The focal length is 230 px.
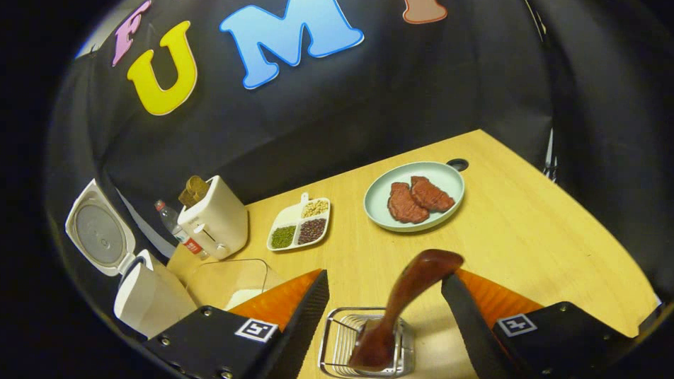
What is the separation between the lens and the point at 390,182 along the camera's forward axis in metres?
0.47

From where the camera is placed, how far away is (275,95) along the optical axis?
0.54 metres

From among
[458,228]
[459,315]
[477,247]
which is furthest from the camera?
[458,228]

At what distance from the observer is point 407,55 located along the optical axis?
466 millimetres

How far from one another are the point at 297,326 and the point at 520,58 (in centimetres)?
77.9

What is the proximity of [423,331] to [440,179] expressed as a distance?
0.31 metres

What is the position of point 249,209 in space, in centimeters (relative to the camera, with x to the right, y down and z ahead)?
(-28.8, 7.6, 70.5)

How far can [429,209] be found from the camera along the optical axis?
0.36 meters

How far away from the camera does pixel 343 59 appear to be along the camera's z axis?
482 mm

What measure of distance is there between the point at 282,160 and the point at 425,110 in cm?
43.3

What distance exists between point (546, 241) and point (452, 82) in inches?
20.21

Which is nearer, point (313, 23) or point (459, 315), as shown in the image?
point (459, 315)

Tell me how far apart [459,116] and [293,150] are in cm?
49.0

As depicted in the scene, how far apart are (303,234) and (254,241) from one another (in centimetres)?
16.7

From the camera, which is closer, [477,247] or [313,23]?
[477,247]

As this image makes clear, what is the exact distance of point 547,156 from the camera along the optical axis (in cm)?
51.5

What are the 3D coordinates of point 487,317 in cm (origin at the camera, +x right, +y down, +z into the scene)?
(6.1, 6.7, 6.9)

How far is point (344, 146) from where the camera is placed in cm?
61.6

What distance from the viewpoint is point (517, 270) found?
8.00 inches

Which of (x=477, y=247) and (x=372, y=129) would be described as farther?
(x=372, y=129)

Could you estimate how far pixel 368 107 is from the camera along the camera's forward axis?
55.3 cm

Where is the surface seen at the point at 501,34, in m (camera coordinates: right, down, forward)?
(0.426, -0.492, 0.357)

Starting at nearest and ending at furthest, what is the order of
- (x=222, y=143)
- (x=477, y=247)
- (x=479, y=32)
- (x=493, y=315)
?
(x=493, y=315)
(x=477, y=247)
(x=479, y=32)
(x=222, y=143)
